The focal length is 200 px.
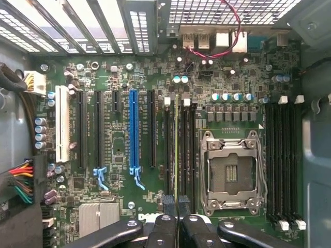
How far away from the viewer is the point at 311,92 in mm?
238

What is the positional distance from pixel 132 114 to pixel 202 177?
112 millimetres

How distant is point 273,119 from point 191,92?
10.8cm

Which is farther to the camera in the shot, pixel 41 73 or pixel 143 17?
pixel 41 73

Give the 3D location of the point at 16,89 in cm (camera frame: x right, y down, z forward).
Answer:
(-14.0, -3.5, 19.0)

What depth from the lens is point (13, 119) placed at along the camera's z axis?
0.700 ft

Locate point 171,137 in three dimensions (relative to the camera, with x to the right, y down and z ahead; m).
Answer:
(0.008, 0.013, 0.243)

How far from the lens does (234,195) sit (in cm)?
24.4

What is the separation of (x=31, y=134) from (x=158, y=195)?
16.5 centimetres

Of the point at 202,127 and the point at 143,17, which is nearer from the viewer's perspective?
the point at 143,17

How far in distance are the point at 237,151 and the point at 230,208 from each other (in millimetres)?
71

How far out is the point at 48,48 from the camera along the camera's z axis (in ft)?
0.72

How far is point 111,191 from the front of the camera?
243 millimetres

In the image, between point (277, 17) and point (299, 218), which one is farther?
point (299, 218)

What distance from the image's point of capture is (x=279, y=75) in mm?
244

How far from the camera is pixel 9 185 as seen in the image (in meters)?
0.19

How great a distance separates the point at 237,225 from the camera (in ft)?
0.29
